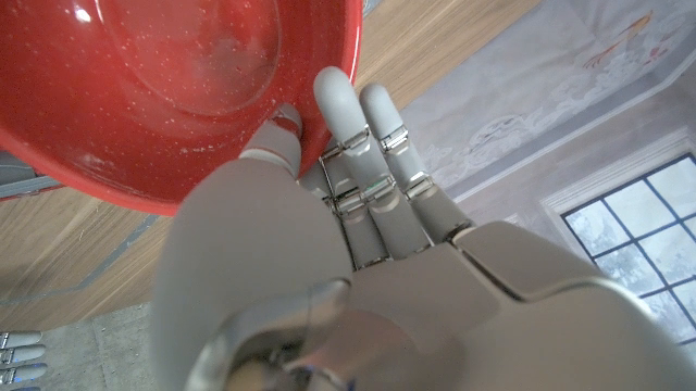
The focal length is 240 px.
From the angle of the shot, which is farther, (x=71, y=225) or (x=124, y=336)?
(x=124, y=336)

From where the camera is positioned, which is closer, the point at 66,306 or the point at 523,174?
the point at 523,174

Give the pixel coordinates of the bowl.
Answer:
(163, 87)

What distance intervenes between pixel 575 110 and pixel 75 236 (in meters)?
0.74

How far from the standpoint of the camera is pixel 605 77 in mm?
369

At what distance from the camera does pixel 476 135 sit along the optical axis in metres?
0.43

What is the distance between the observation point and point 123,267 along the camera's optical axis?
462mm

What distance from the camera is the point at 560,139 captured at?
38.2cm

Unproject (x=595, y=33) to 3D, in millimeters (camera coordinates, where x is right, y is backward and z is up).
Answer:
(395, -379, 243)

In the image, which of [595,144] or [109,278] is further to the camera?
[109,278]

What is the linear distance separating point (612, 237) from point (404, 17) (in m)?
0.41

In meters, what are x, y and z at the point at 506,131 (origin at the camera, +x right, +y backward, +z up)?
(0.279, -0.413, 0.110)

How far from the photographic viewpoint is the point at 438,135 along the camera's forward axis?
18.01 inches

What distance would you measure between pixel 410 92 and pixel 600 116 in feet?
0.93

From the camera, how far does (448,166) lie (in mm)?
446

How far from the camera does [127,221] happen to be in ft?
1.16

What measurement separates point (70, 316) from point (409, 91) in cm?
82.9

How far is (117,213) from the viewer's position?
1.079 feet
